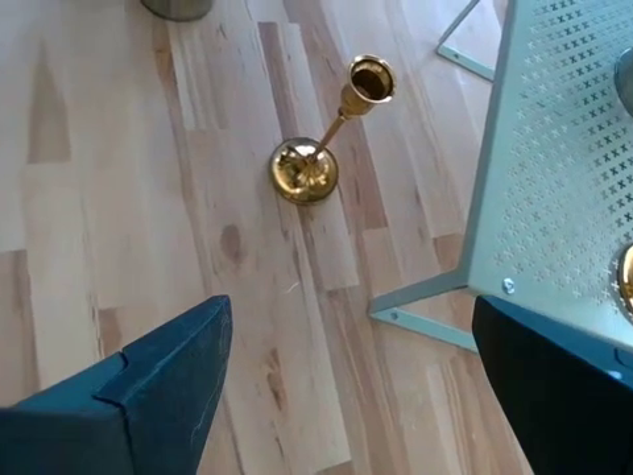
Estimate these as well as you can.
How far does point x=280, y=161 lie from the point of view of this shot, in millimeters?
397mm

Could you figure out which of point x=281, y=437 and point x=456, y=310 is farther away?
point x=456, y=310

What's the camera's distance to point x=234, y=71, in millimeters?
415mm

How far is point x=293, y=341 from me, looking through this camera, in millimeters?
371mm

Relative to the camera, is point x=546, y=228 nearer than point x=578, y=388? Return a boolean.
false

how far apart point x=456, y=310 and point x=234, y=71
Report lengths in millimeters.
320mm

